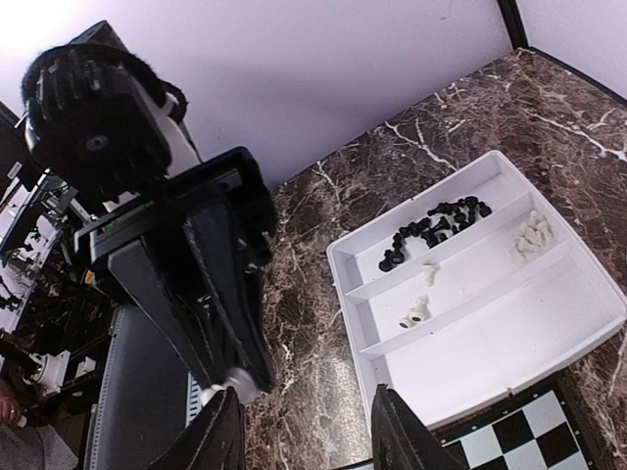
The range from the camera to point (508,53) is 53.1 cm.
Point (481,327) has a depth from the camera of 31.0 cm.
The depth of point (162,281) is 12.6 cm.
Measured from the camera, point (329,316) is 44.4 cm away.
